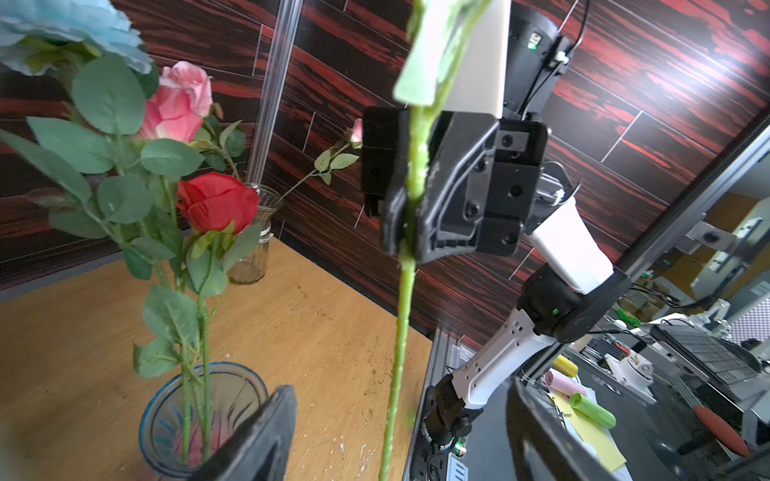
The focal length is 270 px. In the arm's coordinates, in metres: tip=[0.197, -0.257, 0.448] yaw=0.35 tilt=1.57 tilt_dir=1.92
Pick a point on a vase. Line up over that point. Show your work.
Vase: pixel (239, 391)
Where the gripper would land: below the picture
Gap right in the picture ≈ -0.080 m
Gap up in the picture ≈ 0.131 m
Picture right, in the arm's axes = (cos(yaw), sin(yaw)) = (cos(0.35), sin(0.35)) = (0.939, 0.343)
Picture up, in the arm's axes = (-sin(yaw), cos(yaw)) = (-0.343, 0.939)
Move = gap right * picture right + gap up * picture up = -0.080 * (0.939, 0.343) + 0.131 * (-0.343, 0.939) = (-0.120, 0.096) m
Target = tip + move = (0.197, -0.257) + (-0.120, 0.096) = (0.077, -0.161) m
Distance to move = sqrt((-0.120)^2 + 0.096^2) = 0.154 m
Lined up to begin with (within 0.02 m)? 0.154 >= 0.02, so no
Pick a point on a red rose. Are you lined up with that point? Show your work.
Red rose: pixel (217, 201)
Where the gripper would land: below the picture
Gap right in the picture ≈ -0.155 m
Gap up in the picture ≈ 0.183 m
Picture right, in the arm's axes = (cos(yaw), sin(yaw)) = (cos(0.35), sin(0.35)) = (0.939, 0.343)
Picture up, in the arm's axes = (-sin(yaw), cos(yaw)) = (-0.343, 0.939)
Move = gap right * picture right + gap up * picture up = -0.155 * (0.939, 0.343) + 0.183 * (-0.343, 0.939) = (-0.208, 0.119) m
Target = tip + move = (0.197, -0.257) + (-0.208, 0.119) = (-0.011, -0.138) m
Distance to move = sqrt((-0.208)^2 + 0.119^2) = 0.240 m
Lined up (within 0.02 m)? 0.240 >= 0.02, so no
